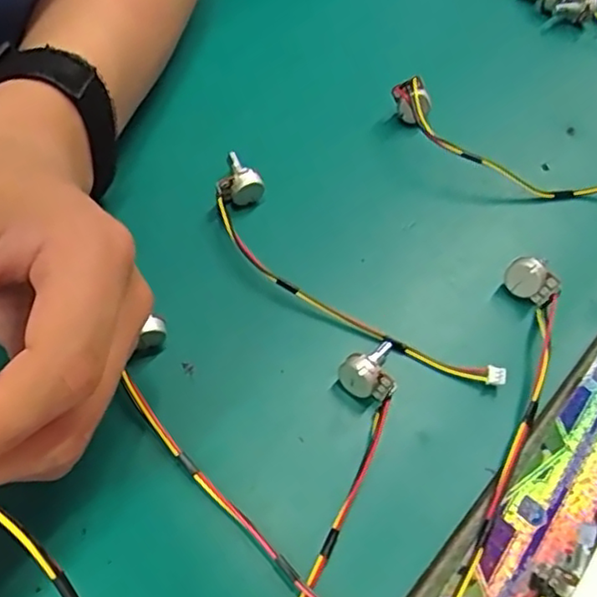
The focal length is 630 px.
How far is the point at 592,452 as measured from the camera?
0.782 feet

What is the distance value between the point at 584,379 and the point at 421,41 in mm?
308

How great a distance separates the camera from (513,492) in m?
0.22

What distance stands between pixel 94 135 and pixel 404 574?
20.8 centimetres

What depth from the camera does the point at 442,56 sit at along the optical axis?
1.509ft

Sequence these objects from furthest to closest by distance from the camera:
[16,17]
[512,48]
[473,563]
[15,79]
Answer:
[512,48]
[16,17]
[15,79]
[473,563]

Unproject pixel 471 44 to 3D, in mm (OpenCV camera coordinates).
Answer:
(119, -174, 448)

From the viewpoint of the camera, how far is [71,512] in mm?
217

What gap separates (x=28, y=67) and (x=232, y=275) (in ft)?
0.38

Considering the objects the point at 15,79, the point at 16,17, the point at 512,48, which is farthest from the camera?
the point at 512,48

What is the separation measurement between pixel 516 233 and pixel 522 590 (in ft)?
0.55

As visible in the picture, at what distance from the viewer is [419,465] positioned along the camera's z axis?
0.24 metres

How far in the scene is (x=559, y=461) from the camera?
232mm

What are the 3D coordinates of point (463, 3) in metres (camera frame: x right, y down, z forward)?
(0.114, -0.204, 0.453)

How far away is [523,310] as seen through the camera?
28.6 centimetres

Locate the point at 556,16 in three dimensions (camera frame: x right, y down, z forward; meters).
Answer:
(0.159, -0.174, 0.406)

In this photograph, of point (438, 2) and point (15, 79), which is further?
point (438, 2)

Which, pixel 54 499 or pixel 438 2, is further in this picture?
pixel 438 2

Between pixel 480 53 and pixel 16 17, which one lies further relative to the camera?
pixel 480 53

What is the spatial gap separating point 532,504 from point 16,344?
0.631 feet

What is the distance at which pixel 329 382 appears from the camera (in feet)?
0.84

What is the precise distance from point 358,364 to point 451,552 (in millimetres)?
75

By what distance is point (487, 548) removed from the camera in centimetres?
21.2
